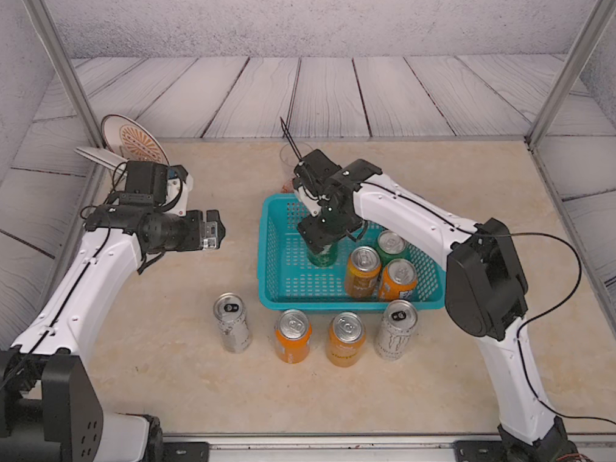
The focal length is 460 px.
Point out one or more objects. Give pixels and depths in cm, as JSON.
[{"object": "white monster energy can", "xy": [397, 327], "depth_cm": 76.5}, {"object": "silver drink can", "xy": [229, 308], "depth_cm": 77.9}, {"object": "patterned upright plate", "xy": [122, 136], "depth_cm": 105.9}, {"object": "white flat plate", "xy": [100, 158], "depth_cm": 92.0}]
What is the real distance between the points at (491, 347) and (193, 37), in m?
0.845
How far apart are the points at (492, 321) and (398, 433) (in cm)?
34.8
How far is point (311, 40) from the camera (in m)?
1.043
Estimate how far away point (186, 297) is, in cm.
94.7
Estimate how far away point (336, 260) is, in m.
0.997
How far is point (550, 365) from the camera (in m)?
0.853
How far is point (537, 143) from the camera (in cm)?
125.3
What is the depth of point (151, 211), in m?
0.624
